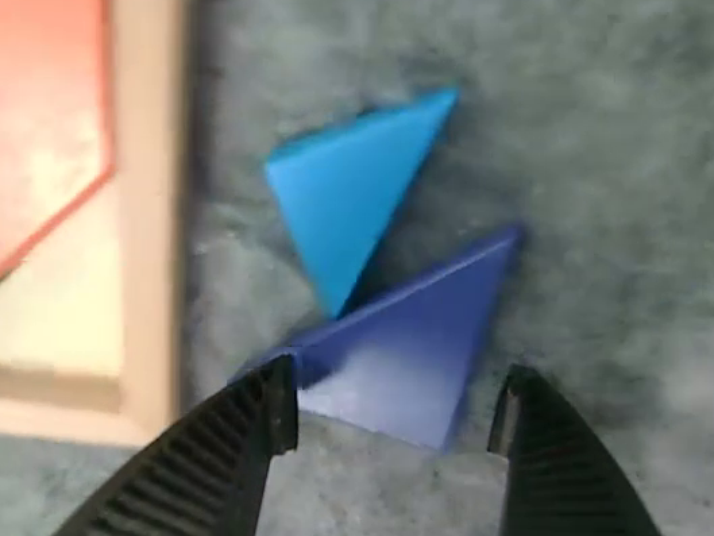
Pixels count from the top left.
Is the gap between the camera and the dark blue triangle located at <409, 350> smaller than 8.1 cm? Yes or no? No
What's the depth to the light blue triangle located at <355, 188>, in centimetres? About 11.2 cm
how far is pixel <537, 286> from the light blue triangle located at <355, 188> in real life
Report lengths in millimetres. About 45 mm
